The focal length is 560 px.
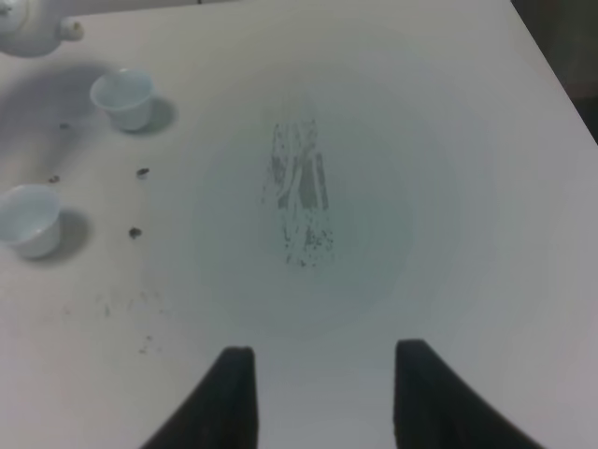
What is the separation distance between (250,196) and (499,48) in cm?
32.0

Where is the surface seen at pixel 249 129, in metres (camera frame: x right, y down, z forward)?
(-0.045, -0.093, 0.530)

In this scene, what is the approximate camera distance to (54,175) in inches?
19.66

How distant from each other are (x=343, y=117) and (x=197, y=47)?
19.4cm

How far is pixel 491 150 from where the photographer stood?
50.2cm

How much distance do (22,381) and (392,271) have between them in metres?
0.268

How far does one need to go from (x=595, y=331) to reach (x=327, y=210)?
212 mm

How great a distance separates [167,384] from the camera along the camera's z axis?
14.76 inches

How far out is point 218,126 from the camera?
0.533 m

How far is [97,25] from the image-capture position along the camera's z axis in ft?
2.119

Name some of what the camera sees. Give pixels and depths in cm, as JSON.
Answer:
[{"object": "teapot", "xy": [23, 28], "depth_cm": 46.0}]

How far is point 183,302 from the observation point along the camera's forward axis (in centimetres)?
41.4

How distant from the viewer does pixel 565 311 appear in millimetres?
400

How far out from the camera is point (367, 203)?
1.534 feet

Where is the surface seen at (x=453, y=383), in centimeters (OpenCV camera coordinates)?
(2.7, 2.6, 9.6)

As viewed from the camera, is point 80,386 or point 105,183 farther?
point 105,183

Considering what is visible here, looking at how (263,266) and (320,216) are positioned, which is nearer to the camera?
(263,266)
